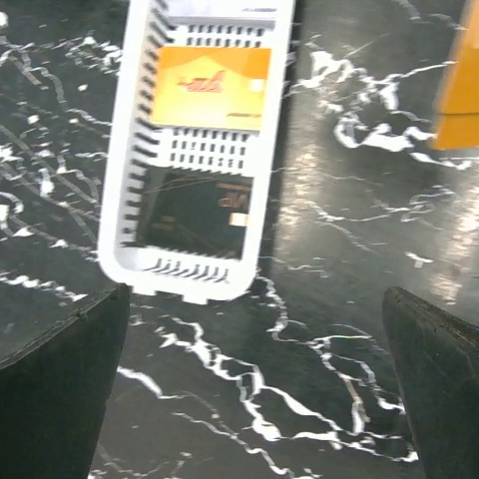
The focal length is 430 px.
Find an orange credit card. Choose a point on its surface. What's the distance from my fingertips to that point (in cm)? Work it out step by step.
Where the fingertips would meet: pixel (252, 295), depth: about 14.9 cm
Orange credit card: pixel (210, 79), depth: about 30.1 cm
Forward = object depth - fingertip depth = 30.1 - 14.9 = 15.2 cm
Right of the fingertips: about -3.2 cm
Down from the fingertips: about -13.3 cm
Straight-line distance = sqrt(forward^2 + right^2 + down^2) = sqrt(15.2^2 + (-3.2)^2 + (-13.3)^2) = 20.4 cm
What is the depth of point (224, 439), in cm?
31.3
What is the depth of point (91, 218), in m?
0.333
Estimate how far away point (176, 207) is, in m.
0.309
